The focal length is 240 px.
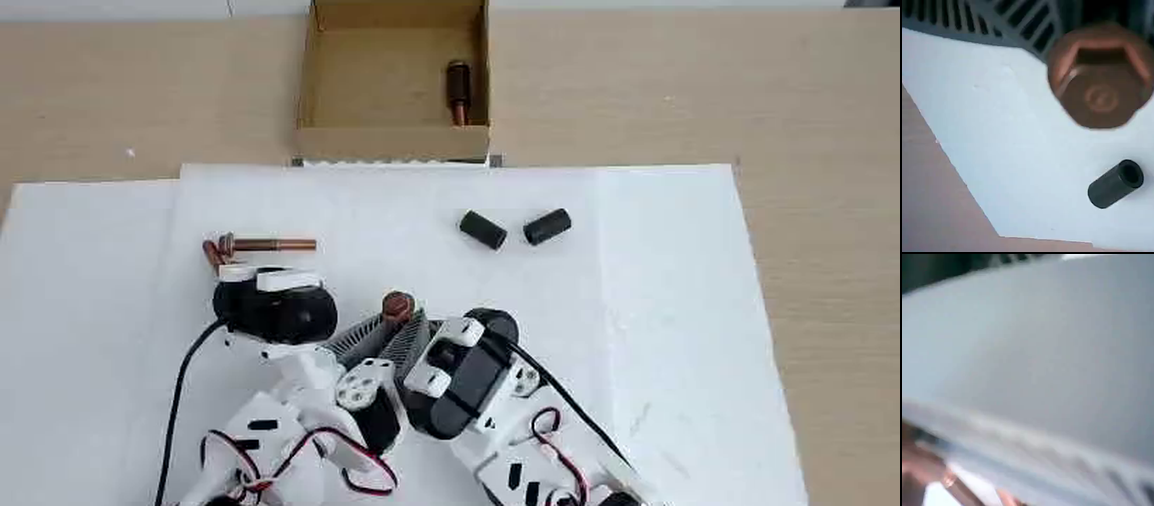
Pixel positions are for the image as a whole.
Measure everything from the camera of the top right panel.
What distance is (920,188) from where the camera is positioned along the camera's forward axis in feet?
0.607

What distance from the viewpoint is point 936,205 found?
0.185 metres

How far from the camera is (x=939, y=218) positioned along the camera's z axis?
7.18 inches

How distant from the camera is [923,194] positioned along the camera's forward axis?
0.603 ft

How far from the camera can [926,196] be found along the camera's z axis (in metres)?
0.185

